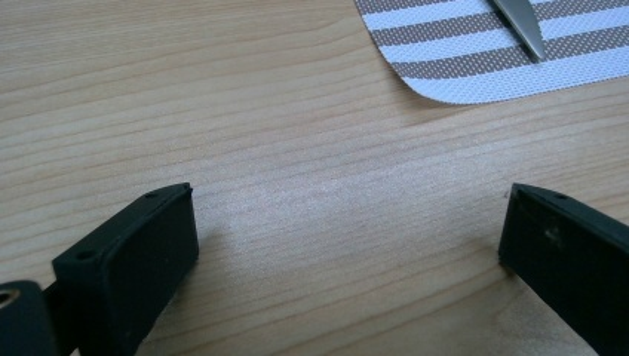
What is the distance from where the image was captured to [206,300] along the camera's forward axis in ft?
0.301

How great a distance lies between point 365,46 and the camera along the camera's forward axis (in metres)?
0.137

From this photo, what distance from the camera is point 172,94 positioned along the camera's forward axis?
126 millimetres

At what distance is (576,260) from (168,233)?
0.085 m

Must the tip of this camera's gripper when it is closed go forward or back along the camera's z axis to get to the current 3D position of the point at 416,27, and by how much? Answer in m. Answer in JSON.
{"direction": "forward", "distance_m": 0.027}

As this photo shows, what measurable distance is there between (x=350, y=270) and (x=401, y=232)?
0.020 metres

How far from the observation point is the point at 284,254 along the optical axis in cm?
9.8

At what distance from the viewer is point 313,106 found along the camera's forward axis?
0.402 ft

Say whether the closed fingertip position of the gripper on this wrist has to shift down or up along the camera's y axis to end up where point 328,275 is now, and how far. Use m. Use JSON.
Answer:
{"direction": "down", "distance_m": 0.021}

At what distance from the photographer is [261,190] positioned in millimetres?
107

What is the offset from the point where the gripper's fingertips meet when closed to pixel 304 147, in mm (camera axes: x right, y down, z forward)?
(-13, -18, 1)

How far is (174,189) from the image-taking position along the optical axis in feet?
0.271

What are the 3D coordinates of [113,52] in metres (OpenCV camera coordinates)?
(-0.086, -0.054, 0.136)

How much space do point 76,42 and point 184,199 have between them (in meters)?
0.112

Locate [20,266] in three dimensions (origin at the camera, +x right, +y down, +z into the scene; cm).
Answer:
(-8.9, 2.6, 9.6)

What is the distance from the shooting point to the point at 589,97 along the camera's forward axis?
0.124 m

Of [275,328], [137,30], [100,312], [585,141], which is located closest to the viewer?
[100,312]

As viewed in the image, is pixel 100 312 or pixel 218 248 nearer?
pixel 100 312

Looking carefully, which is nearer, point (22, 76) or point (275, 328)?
point (275, 328)

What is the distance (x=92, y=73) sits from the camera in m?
0.131

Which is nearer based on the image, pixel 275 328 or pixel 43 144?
pixel 275 328

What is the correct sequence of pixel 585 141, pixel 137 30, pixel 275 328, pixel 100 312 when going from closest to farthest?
pixel 100 312, pixel 275 328, pixel 585 141, pixel 137 30

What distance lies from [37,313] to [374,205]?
0.275 ft

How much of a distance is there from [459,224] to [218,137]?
87 mm

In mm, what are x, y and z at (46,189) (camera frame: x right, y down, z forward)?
(-91, 4, 108)

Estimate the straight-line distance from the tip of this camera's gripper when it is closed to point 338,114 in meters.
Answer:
0.032

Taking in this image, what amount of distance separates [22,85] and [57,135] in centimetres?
3.3
